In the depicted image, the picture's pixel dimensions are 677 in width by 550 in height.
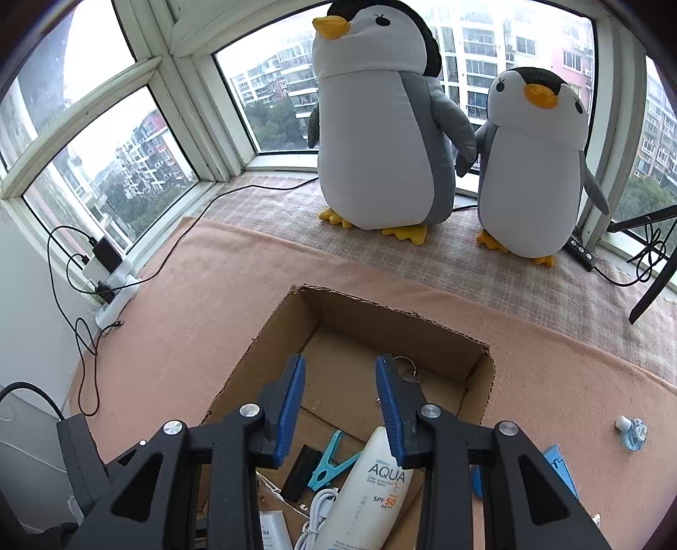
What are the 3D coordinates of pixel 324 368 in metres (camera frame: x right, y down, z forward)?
(-0.014, 0.068, 0.233)

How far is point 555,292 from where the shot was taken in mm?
220

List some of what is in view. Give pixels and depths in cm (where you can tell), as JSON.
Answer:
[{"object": "key ring", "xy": [407, 369]}, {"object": "sunscreen tube", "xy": [372, 487], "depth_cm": 14.3}]

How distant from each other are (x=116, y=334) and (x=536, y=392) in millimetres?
611

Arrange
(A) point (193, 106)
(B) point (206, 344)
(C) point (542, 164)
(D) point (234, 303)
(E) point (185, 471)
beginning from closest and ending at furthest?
1. (E) point (185, 471)
2. (C) point (542, 164)
3. (B) point (206, 344)
4. (D) point (234, 303)
5. (A) point (193, 106)

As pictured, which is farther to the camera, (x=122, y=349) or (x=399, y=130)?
(x=122, y=349)

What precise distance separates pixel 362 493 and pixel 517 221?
0.931 ft

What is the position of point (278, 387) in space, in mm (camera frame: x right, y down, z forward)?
(-23, 35, 92)

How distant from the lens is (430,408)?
3.02 inches

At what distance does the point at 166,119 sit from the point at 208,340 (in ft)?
1.683

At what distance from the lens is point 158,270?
41.2 cm

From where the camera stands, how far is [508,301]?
23.2 cm

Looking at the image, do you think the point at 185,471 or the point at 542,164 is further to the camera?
the point at 542,164

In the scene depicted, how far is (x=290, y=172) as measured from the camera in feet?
1.586

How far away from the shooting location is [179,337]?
303 mm

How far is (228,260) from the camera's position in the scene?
365 millimetres

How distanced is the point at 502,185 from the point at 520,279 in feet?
0.345

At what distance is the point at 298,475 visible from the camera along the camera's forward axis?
170mm
